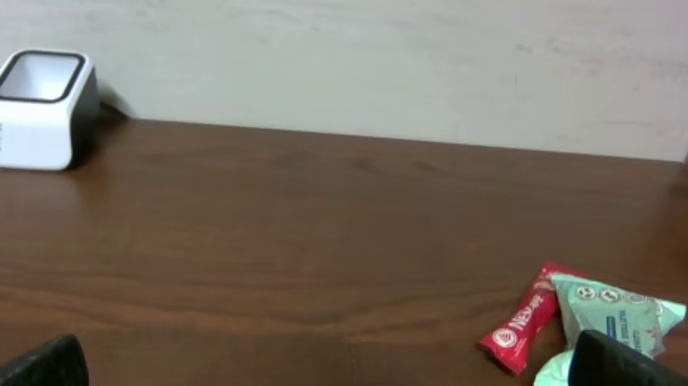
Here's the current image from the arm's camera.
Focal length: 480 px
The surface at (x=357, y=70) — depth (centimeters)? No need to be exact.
58cm
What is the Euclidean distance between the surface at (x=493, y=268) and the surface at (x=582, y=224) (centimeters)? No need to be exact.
14cm
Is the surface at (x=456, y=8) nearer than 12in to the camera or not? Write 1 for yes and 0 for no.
0
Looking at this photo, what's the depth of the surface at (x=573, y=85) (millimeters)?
620mm
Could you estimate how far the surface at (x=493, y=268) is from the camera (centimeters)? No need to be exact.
41cm
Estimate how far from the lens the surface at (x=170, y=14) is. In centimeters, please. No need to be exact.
53cm
